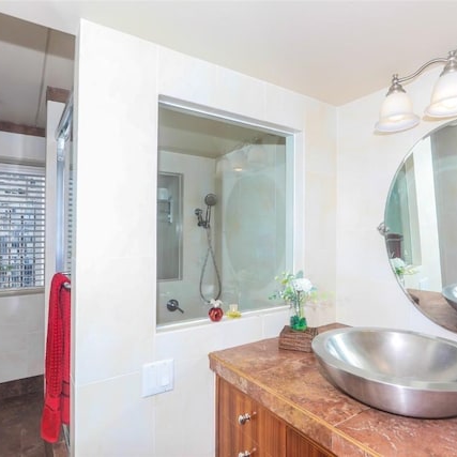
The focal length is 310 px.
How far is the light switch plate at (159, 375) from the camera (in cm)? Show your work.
Endpoints: (157, 360), (157, 394)
Physical size ≈ 12.5 cm
Size in pixels = 394 − 360 = 34 px
Distance from the camera = focal length × physical size / size in pixels = 310 × 12.5 / 34 = 114.0 cm
